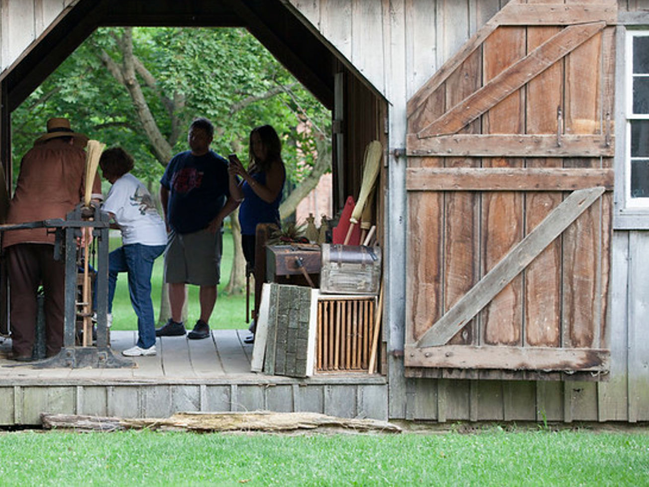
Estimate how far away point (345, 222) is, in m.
17.797
